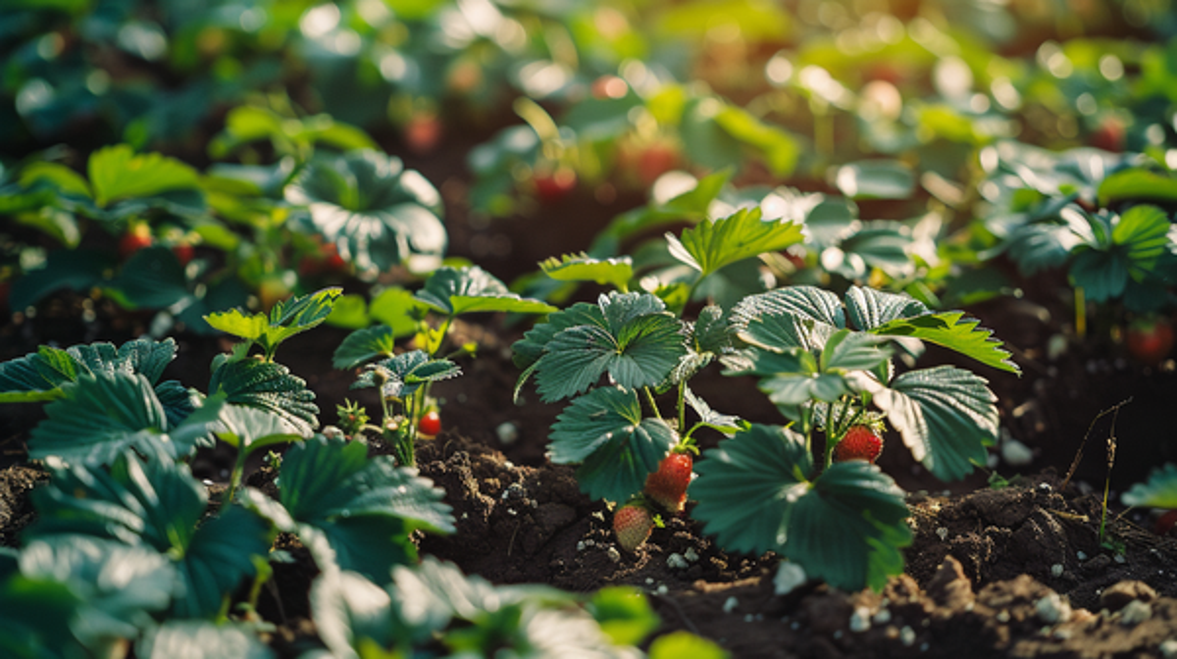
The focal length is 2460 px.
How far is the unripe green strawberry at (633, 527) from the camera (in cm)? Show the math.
Endpoints: (632, 502), (632, 552)
Actual size ≈ 2.8 cm
Apparent size = 552 - 502 = 50 px
Depth = focal length · actual size / apparent size = 2460 · 2.8 / 50 = 137.8 cm
